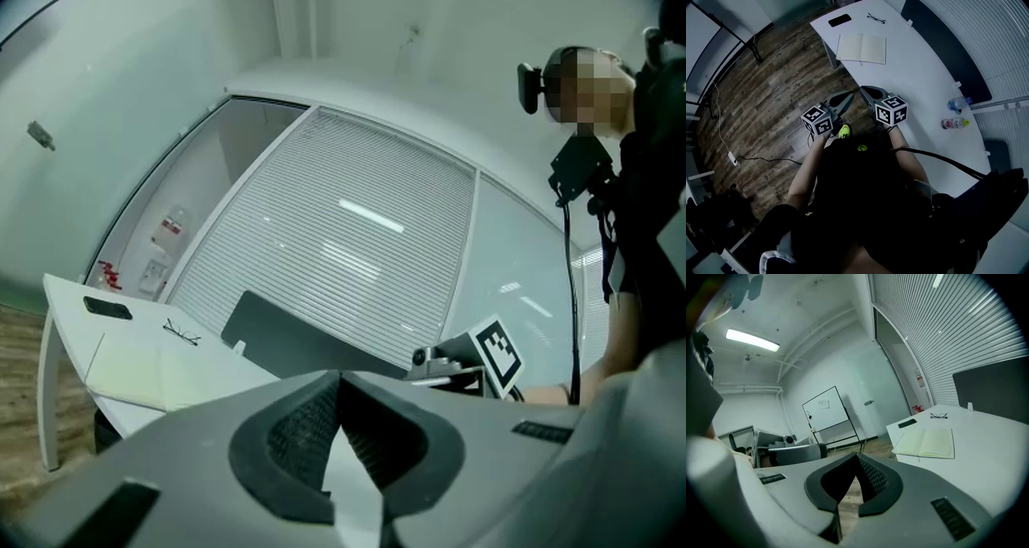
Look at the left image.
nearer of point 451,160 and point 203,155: point 451,160
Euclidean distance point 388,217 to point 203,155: 80.2 in
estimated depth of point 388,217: 36.8 in
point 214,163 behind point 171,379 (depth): 57.4 in
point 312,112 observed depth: 44.7 in
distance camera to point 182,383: 12.5 in
